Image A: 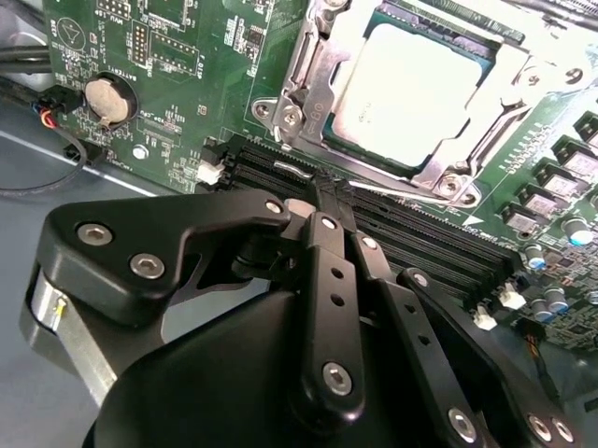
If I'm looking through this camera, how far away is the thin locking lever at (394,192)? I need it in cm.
Approx. 16.1 cm
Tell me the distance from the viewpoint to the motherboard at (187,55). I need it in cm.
Approx. 14.5 cm
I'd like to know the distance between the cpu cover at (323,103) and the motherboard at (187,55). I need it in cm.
Approx. 5.8 cm
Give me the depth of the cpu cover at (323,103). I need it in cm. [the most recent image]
Approx. 13.8 cm
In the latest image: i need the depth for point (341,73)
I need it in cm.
Approx. 13.0 cm
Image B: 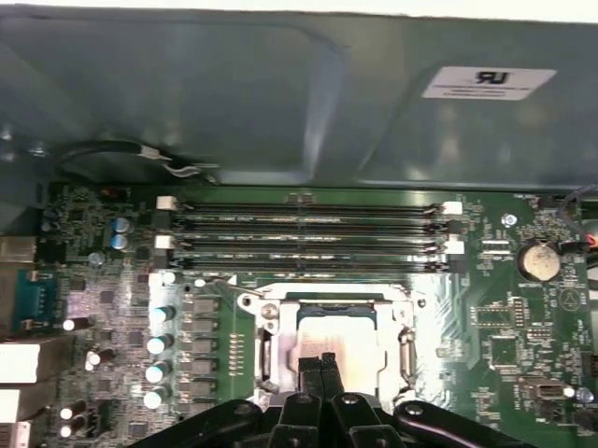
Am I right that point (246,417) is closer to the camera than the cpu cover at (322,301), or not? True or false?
True
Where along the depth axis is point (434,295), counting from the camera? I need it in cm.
Approx. 20.2 cm
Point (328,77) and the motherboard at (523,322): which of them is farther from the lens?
The motherboard at (523,322)
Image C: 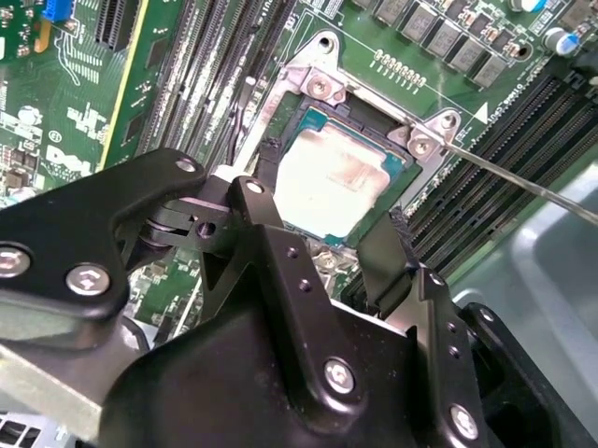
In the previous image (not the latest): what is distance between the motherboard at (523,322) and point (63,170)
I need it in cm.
Approx. 24.2 cm
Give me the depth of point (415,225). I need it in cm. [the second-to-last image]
Approx. 20.4 cm
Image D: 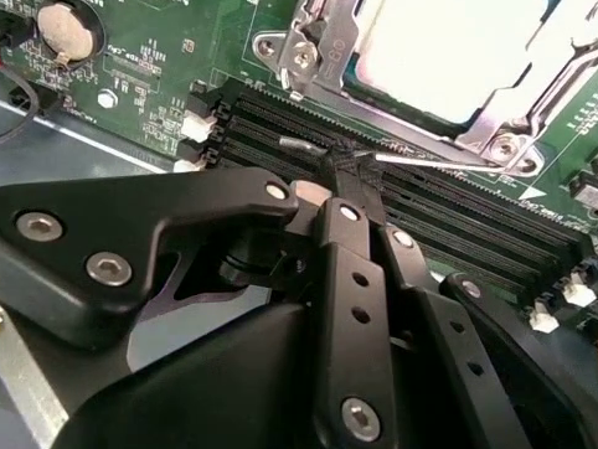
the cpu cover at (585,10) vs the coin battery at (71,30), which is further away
The coin battery
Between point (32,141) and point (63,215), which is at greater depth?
Point (32,141)
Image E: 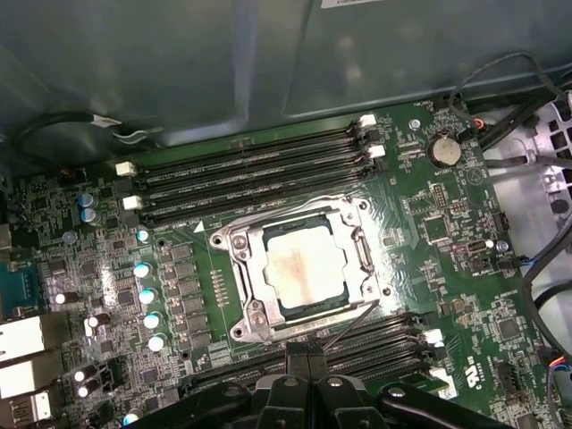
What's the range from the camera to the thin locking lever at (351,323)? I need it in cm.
Approx. 21.4 cm
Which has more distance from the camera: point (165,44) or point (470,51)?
Point (470,51)
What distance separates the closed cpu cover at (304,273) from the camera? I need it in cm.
Approx. 21.0 cm
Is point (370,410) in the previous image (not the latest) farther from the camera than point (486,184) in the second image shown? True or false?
False
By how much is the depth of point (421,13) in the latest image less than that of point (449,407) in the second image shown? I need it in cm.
4.2 cm
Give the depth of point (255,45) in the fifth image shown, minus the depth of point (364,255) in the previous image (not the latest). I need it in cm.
3.9 cm
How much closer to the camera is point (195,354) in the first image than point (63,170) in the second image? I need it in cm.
9.5 cm
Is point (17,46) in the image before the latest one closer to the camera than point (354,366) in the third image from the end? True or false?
False
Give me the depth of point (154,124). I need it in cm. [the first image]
Approx. 17.0 cm
